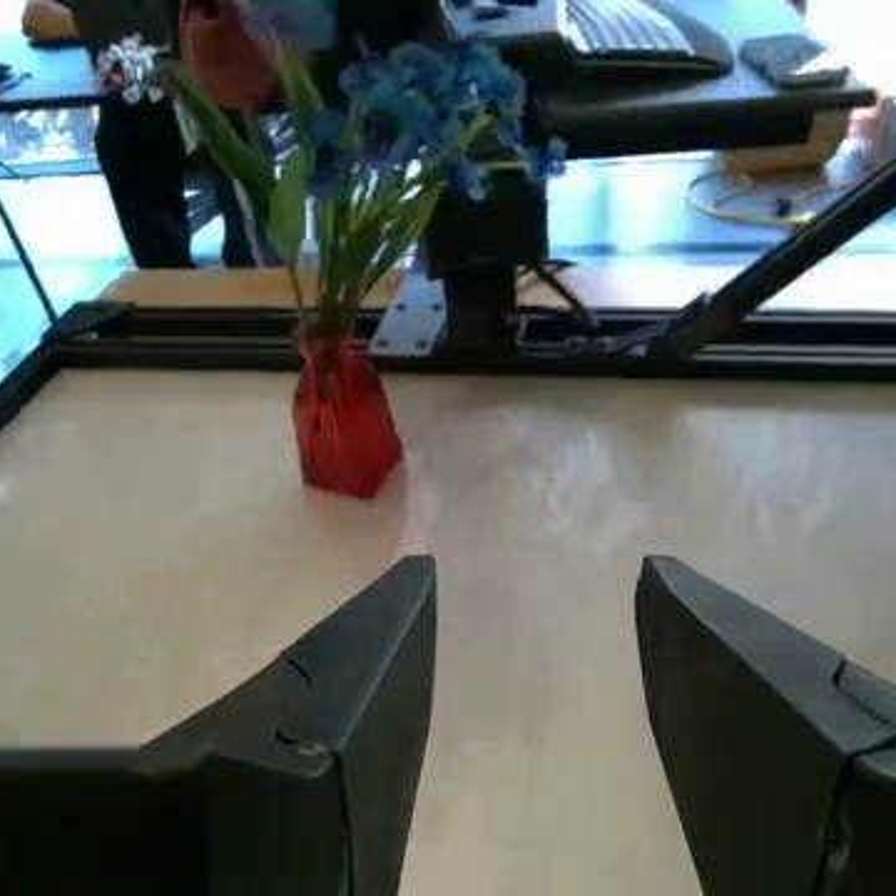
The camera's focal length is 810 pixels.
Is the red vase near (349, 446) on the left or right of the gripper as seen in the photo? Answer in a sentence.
Horizontally, the red vase near (349, 446) is offset from the gripper to the left.
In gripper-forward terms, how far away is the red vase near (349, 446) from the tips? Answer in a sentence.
The remaining forward travel before the fingers are even with the red vase near (349, 446) is 14.7 inches.
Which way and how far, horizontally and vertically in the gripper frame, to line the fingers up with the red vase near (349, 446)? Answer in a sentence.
To line the gripper up with the red vase near (349, 446) in its own frame, it should move 3.3 inches to the left and 4.3 inches down.
